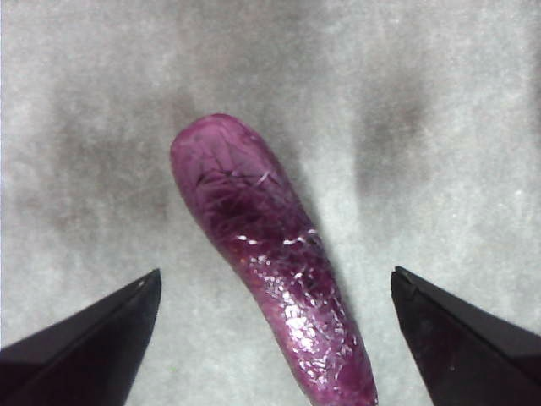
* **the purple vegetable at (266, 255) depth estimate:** 0.141 meters
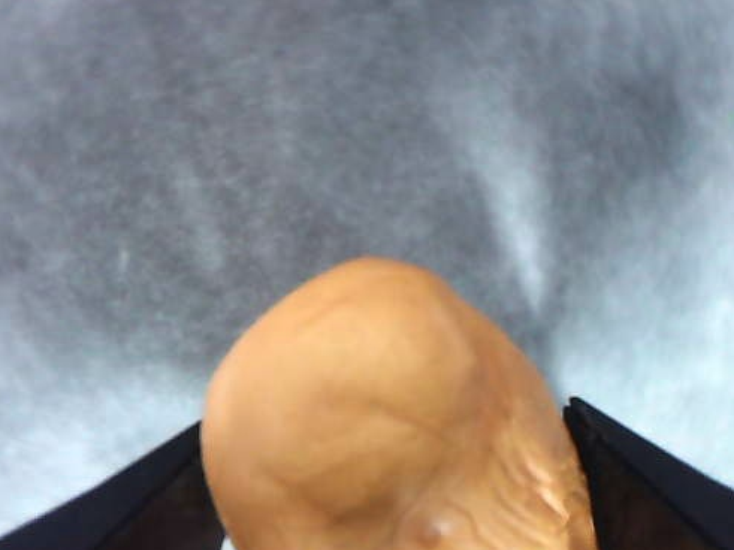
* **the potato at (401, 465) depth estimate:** 0.090 meters
